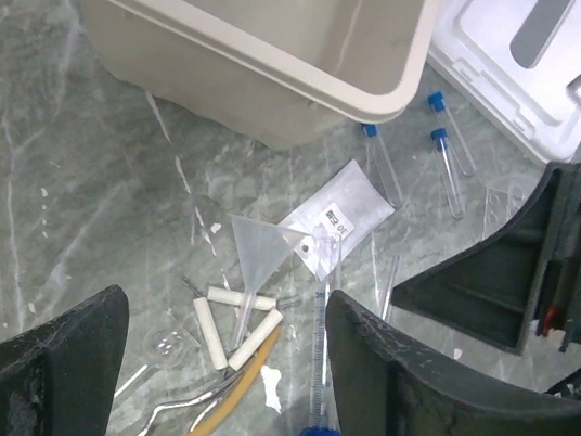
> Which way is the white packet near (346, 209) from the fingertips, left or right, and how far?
Right: 91 millimeters.
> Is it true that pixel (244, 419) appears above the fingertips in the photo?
No.
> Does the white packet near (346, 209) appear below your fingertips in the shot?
No.
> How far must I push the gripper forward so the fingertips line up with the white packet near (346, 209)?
194 millimeters.
